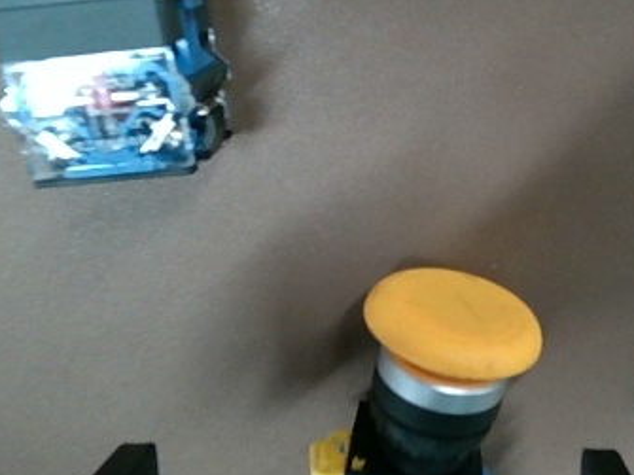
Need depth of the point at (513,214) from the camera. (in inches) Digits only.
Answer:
6.6
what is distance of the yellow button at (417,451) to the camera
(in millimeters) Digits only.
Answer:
157
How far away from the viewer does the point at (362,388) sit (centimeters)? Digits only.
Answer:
18.8
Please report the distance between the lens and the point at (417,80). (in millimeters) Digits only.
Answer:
160
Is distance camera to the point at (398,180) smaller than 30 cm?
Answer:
Yes.
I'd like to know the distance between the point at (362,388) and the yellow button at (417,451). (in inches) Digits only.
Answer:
1.3
